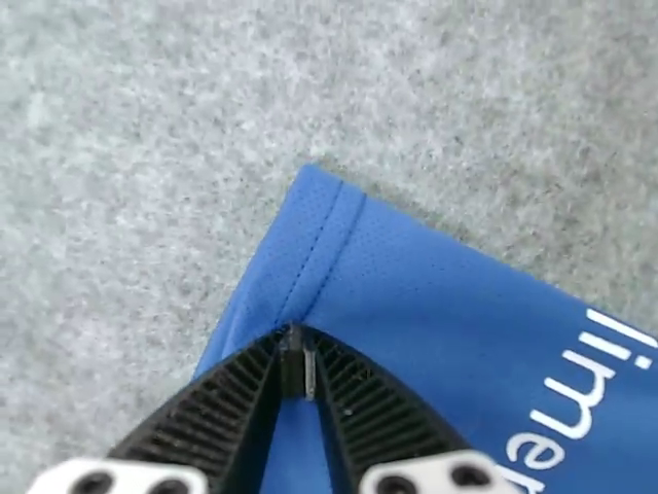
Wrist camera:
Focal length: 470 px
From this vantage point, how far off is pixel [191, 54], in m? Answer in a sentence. Relative to the camera, pixel [191, 54] sits at a depth of 0.113m.
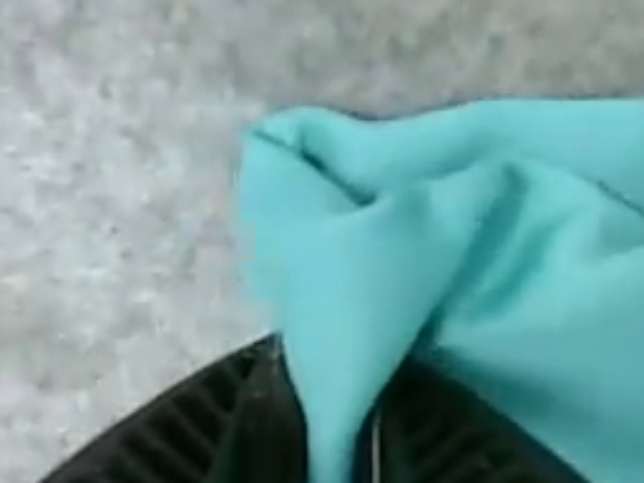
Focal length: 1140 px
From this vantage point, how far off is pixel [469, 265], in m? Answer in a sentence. Relative to the camera, pixel [469, 265] sits at a depth of 0.114m.
